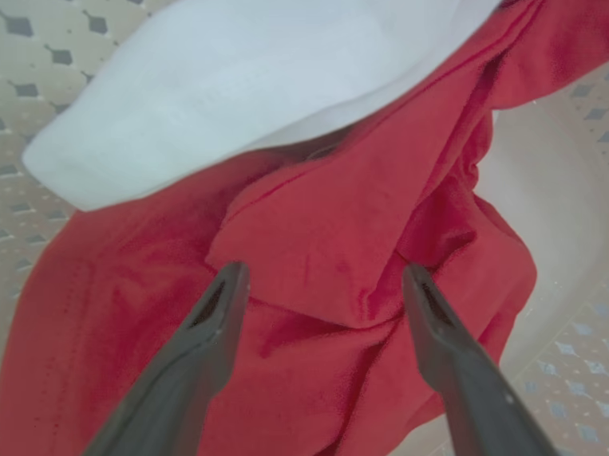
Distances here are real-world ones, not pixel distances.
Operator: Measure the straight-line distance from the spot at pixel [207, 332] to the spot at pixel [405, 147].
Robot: 0.072 meters.
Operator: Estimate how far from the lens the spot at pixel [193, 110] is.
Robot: 0.096 meters.
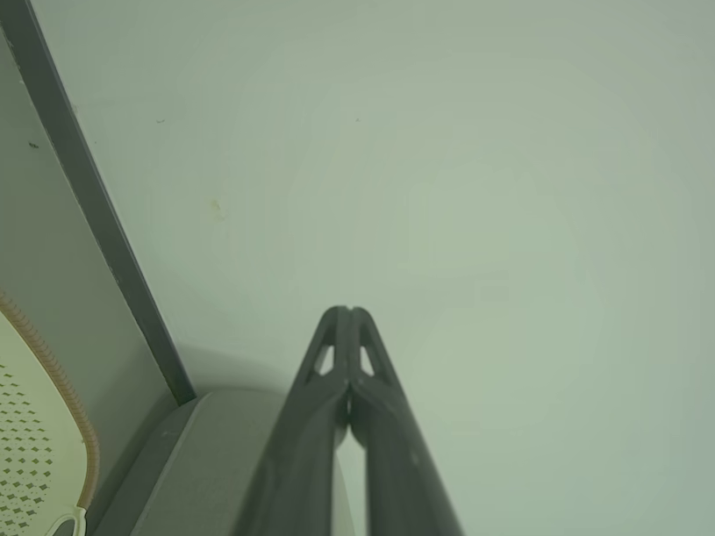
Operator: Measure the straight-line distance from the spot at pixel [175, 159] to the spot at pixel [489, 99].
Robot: 0.401 meters.
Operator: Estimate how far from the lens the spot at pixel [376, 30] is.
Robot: 0.480 meters.
